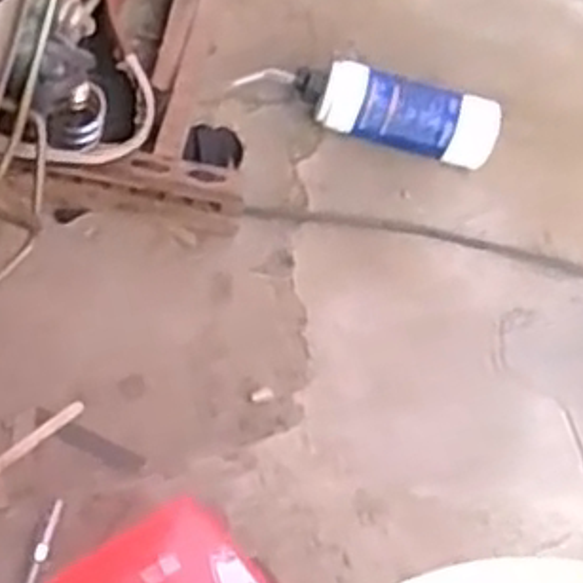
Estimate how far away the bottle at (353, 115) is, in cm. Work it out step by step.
Opposite edges: (238, 79), (493, 151)
Physical span: about 24.2 cm
Apparent span = sqrt((493 - 238)^2 + (151 - 79)^2) = 265 px
Focal length: about 1140 px
Depth = focal length * physical span / apparent span = 1140 * 24.2 / 265 = 104.1 cm
